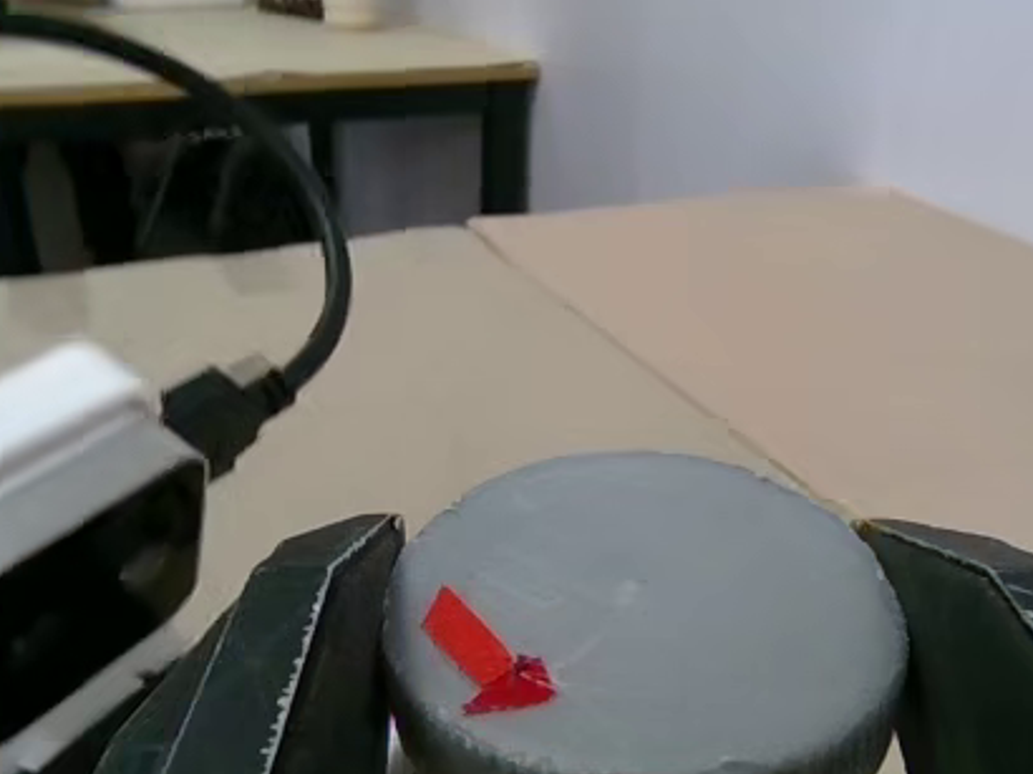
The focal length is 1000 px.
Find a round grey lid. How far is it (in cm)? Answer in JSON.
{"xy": [709, 621], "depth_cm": 8.8}
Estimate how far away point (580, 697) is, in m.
0.08
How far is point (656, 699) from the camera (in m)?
0.08
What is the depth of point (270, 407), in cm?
17.8
